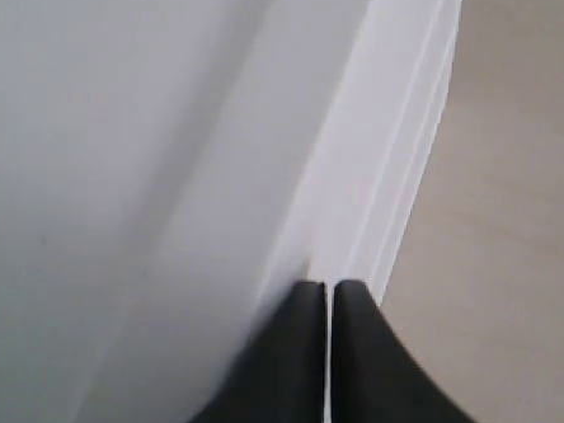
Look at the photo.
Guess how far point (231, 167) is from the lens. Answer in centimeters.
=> The camera is 10.9 centimeters from point (231, 167).
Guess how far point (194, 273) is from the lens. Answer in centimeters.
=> The camera is 10.4 centimeters from point (194, 273).
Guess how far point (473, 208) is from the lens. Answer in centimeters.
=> The camera is 32.4 centimeters from point (473, 208).
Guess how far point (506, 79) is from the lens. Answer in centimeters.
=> The camera is 34.6 centimeters from point (506, 79).
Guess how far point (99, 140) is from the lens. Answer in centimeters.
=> The camera is 11.5 centimeters from point (99, 140).
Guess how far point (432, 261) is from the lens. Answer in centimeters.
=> The camera is 31.9 centimeters from point (432, 261).
